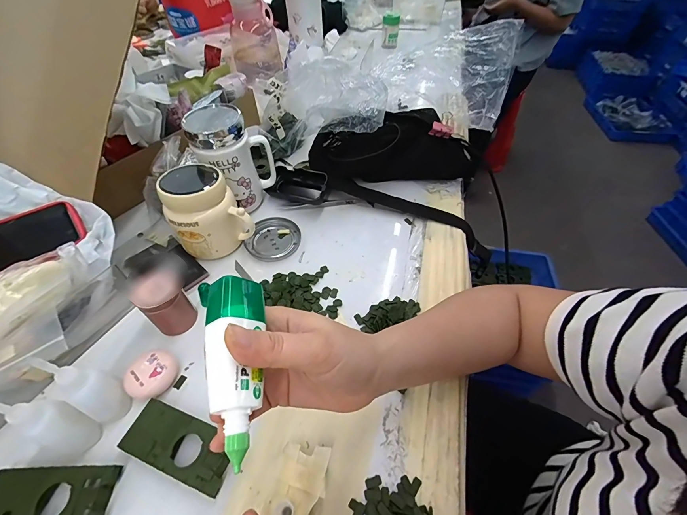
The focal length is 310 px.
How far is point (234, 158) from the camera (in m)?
0.41
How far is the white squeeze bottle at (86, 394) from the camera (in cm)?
27.4
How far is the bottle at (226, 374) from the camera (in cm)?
17.2
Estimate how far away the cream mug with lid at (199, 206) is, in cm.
40.9
